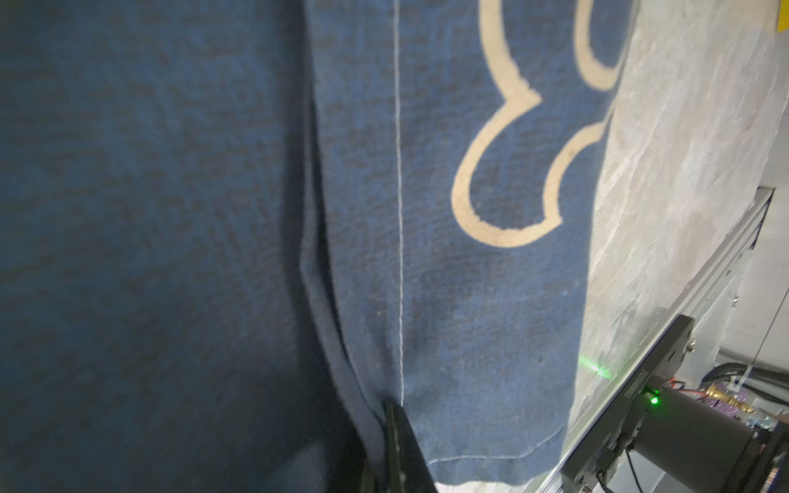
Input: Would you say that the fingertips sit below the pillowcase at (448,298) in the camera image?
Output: yes
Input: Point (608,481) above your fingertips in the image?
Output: no
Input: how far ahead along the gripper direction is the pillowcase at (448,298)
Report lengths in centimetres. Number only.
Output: 0.7
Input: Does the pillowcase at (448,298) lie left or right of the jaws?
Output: right
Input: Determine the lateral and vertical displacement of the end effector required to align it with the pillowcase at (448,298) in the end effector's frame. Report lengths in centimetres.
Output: 1.9 right, 3.8 up
